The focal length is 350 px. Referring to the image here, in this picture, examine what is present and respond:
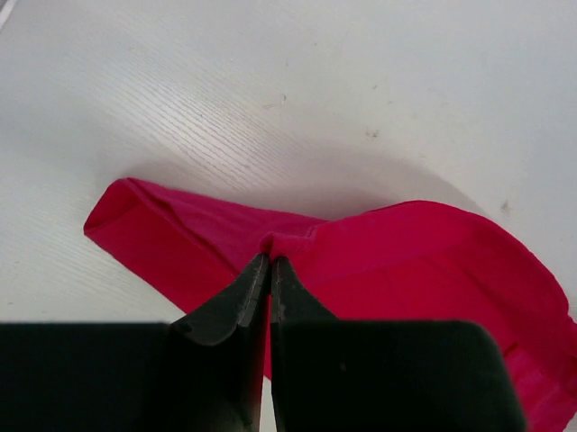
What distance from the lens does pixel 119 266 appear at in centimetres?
28.9

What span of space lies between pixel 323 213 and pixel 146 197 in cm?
15.7

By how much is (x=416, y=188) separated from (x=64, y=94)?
0.32m

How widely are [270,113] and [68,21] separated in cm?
16.0

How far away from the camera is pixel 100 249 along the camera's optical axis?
283mm

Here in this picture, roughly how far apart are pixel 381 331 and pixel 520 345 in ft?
1.64

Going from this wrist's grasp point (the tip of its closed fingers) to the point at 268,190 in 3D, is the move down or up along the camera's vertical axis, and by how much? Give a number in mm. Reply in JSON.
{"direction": "up", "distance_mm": 45}

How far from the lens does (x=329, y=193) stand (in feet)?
1.09

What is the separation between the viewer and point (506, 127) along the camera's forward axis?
37.8 cm

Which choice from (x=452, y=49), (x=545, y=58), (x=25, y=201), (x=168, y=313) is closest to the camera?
(x=25, y=201)

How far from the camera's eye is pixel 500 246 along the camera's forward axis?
0.37 m

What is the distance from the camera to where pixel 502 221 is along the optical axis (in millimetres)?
402

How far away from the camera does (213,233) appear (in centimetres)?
28.0

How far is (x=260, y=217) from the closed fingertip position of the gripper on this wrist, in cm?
15.6

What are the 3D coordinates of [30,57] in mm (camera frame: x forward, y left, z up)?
(247, 180, 117)

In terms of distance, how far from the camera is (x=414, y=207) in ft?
1.12

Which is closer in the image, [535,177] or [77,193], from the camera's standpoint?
[77,193]

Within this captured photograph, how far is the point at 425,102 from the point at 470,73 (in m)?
0.06

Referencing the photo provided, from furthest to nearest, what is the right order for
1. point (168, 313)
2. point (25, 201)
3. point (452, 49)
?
point (452, 49) → point (168, 313) → point (25, 201)

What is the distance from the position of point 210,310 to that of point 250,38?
0.863ft

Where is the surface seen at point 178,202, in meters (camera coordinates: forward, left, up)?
(0.278, 0.084, 0.015)

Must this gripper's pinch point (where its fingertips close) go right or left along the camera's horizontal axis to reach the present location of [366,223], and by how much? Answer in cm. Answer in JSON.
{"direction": "right", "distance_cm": 8.0}

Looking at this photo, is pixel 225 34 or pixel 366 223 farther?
pixel 366 223

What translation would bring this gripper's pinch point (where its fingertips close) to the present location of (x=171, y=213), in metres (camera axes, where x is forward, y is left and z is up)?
(0.130, 0.084, 0.023)

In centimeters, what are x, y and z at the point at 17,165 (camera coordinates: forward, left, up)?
(25.6, 19.7, 4.2)

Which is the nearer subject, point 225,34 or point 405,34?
point 225,34

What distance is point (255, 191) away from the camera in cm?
31.2
